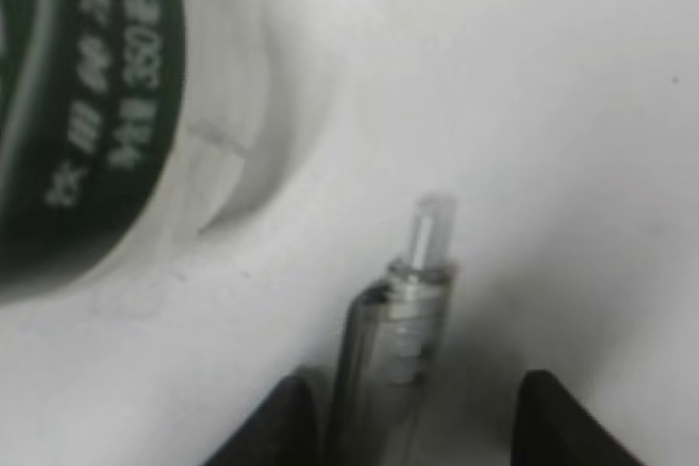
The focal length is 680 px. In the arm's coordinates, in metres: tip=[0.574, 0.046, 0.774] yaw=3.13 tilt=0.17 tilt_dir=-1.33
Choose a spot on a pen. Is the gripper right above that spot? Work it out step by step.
Pen: at (387, 397)
Where the gripper would land: (417, 430)
Error right in the image: about -0.004 m
Error up in the image: about 0.012 m
Image right, in the arm's axes = (cos(yaw), sin(yaw)) = (cos(3.13), sin(3.13)) = (-1.000, 0.012)
Image up, in the arm's axes = (-sin(yaw), cos(yaw)) = (-0.012, -1.000)
Move = error right * image right + error up * image up = -0.004 * (-1.000, 0.012) + 0.012 * (-0.012, -1.000) = (0.004, -0.012) m
Target = tip + move = (0.574, 0.046) + (0.004, -0.012) = (0.578, 0.034) m
Distance to move = sqrt(0.004^2 + (-0.012)^2) = 0.013 m
Lined up (within 0.02 m)? 0.013 < 0.02, so yes
